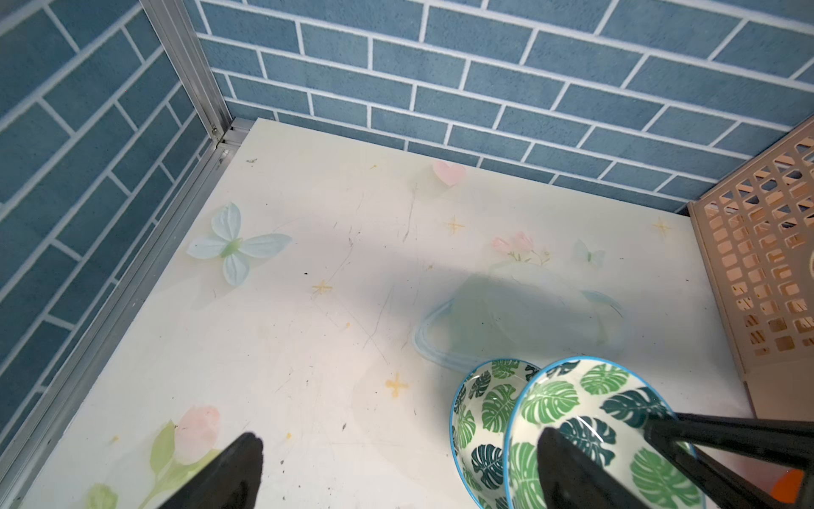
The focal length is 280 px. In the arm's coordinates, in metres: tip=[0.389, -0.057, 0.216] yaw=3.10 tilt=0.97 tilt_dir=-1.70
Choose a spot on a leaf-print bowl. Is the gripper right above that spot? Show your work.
Leaf-print bowl: pixel (487, 393)
Going straight down, the gripper lands at: (371, 432)
Gap right in the image ≈ 0.091 m
Gap up in the image ≈ 0.026 m
Image right, in the arm's axes = (cos(yaw), sin(yaw)) = (cos(3.10), sin(3.10)) = (-0.999, 0.042)
Image up, in the arm's axes = (-sin(yaw), cos(yaw)) = (-0.042, -0.999)
Move = gap right · image right + gap up · image up = 0.091 · (-0.999, 0.042) + 0.026 · (-0.042, -0.999) = (-0.092, -0.022) m
New position = tip + move = (0.389, -0.057) + (-0.092, -0.022) = (0.297, -0.079) m
Distance to move = √((-0.092)² + (-0.022)²) = 0.095 m
Lined up (within 0.02 m)? 0.095 ≥ 0.02, so no
